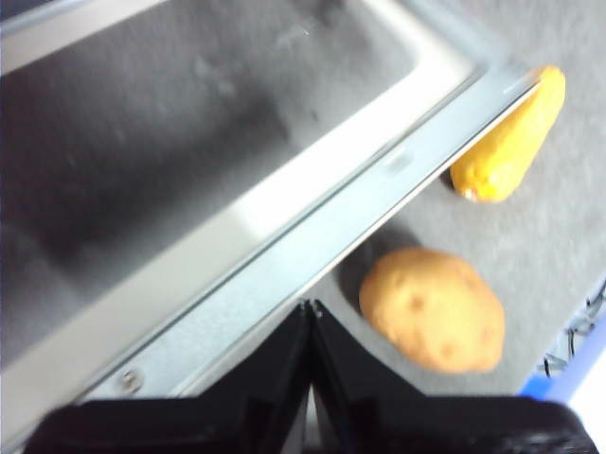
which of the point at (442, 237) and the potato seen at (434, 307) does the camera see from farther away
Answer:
the point at (442, 237)
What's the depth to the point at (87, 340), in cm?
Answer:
20.3 cm
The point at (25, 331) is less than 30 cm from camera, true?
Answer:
yes
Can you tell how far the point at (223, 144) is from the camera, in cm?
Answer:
24.5 cm
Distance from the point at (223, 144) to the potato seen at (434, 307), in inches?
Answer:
5.8 in
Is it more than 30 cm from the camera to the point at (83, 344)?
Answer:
no
